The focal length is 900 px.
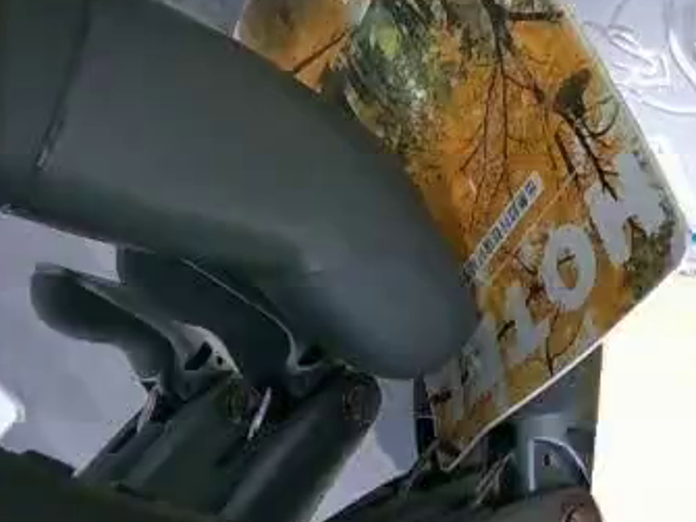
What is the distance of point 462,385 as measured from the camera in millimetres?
123

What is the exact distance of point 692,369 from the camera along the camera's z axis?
0.23 meters

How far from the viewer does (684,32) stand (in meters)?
0.15

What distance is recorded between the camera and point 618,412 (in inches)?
10.34
